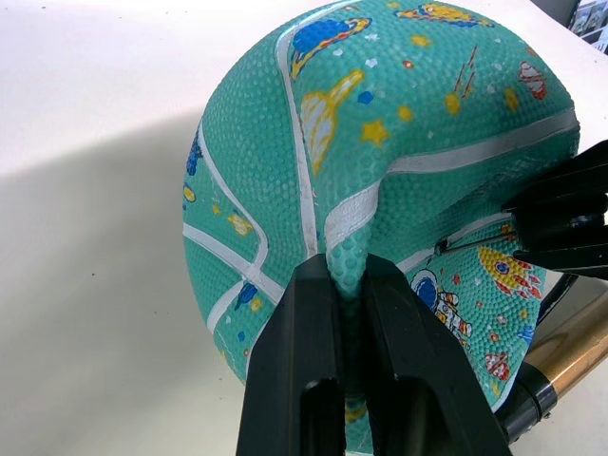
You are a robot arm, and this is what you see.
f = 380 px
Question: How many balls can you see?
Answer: There is one ball in view.

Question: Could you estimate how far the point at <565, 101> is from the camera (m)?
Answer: The point at <565, 101> sits about 0.115 m away.

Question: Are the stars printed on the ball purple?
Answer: No, they're yellow.

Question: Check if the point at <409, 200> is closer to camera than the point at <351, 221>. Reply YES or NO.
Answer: NO

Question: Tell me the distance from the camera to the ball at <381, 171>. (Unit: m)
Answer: That's 0.077 m.

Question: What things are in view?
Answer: I can see a deflated green ball with space-themed pictures, black gripper fingers, a pale surface, and a tan and black rod-like object at the lower right.

